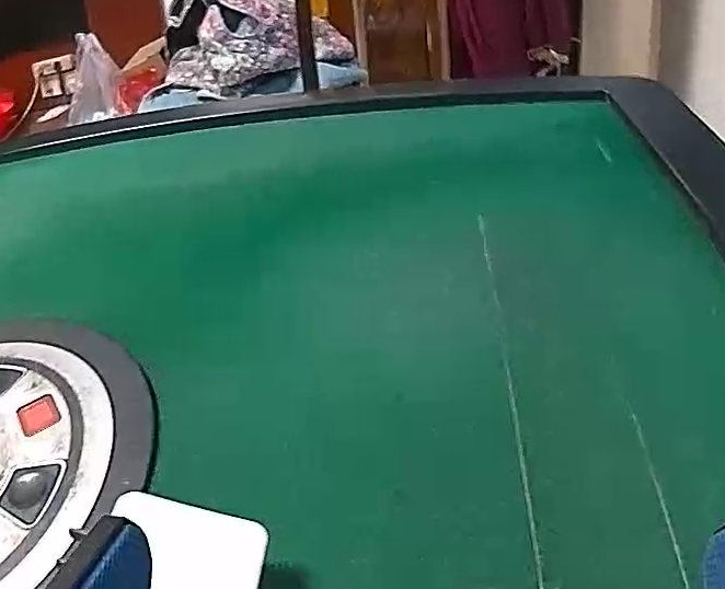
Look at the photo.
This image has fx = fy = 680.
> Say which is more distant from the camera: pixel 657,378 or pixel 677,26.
pixel 677,26
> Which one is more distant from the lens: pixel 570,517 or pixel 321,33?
It's pixel 321,33.
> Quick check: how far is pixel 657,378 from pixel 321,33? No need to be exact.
Straight line: 1826mm.
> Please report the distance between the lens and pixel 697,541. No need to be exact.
That's 199mm.
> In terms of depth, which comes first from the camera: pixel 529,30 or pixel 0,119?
Pixel 529,30 is the nearer one.
